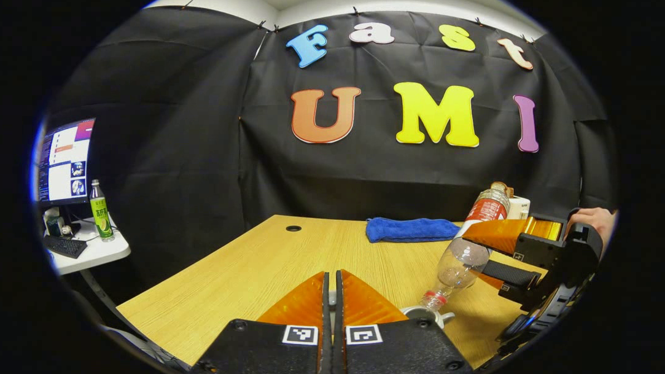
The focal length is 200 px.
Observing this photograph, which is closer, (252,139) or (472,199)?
(472,199)

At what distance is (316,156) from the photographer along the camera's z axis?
0.821m

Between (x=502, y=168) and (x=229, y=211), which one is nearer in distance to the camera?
(x=502, y=168)

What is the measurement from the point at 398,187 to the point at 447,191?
20.4cm

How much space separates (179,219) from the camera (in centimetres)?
61.8

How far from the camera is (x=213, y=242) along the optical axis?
0.754 meters

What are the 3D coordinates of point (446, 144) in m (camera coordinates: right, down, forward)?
(0.450, -0.197, 0.667)

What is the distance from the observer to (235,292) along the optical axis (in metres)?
0.270

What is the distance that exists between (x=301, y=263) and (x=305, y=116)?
2.333 ft

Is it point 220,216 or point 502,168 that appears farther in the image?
point 220,216

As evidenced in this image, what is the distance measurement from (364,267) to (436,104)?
740mm

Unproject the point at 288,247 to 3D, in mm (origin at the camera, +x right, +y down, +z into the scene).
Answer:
(-119, 183, 492)

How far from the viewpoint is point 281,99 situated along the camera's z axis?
0.872 meters

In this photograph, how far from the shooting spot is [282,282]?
12.89 inches

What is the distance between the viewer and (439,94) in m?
0.653

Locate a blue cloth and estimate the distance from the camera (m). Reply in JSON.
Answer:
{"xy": [411, 229], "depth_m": 0.572}

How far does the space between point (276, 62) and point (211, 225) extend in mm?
1049

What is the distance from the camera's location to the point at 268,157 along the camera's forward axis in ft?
2.873
